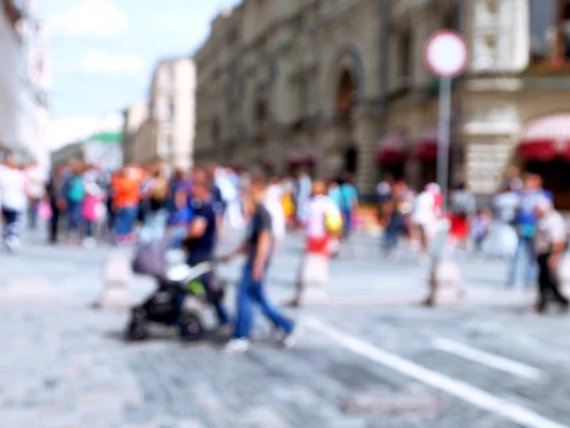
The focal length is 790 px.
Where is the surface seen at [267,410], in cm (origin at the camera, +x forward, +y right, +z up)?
(564, -12, -140)

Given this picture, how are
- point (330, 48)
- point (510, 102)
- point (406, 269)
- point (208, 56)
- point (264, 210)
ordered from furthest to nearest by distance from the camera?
point (208, 56) > point (330, 48) > point (510, 102) > point (406, 269) > point (264, 210)

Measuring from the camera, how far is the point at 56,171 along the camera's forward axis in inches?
777

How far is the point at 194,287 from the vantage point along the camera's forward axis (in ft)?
26.7

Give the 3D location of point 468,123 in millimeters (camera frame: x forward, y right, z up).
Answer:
(26176, 6081, 2988)

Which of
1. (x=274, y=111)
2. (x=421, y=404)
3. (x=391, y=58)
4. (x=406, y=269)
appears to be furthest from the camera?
(x=274, y=111)

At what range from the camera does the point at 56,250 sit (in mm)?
17372

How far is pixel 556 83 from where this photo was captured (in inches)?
996

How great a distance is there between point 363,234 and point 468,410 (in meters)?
20.8

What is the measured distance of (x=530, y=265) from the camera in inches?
548

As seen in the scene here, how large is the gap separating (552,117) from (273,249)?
19.8 metres

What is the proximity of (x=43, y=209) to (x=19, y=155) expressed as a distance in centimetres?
3395

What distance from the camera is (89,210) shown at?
18466mm

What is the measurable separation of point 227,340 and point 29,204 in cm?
1917

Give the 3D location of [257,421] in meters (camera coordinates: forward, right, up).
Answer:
(5.37, -0.19, -1.41)

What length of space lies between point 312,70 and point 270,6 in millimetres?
11691

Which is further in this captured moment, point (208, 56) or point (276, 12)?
point (208, 56)

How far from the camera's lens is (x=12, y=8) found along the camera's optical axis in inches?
1793

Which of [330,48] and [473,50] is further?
[330,48]

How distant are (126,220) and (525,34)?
15.1 m

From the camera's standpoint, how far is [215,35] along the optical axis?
7156cm

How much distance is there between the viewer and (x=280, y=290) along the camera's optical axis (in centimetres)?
1216

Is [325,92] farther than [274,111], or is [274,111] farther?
[274,111]
